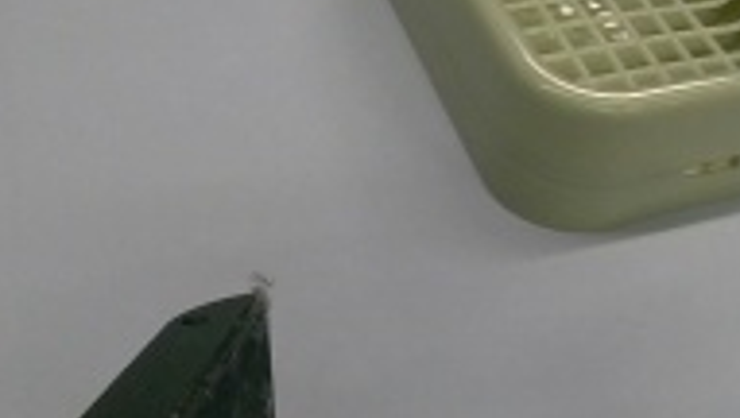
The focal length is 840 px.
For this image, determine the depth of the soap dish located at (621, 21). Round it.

about 20 centimetres

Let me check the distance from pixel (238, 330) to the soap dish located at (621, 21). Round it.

about 14 centimetres

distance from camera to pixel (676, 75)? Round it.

about 19 centimetres

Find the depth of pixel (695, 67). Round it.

about 19 centimetres

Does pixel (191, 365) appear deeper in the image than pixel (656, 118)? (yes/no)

no

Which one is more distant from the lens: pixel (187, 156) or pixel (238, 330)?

pixel (187, 156)

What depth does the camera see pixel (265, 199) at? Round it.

about 18 centimetres

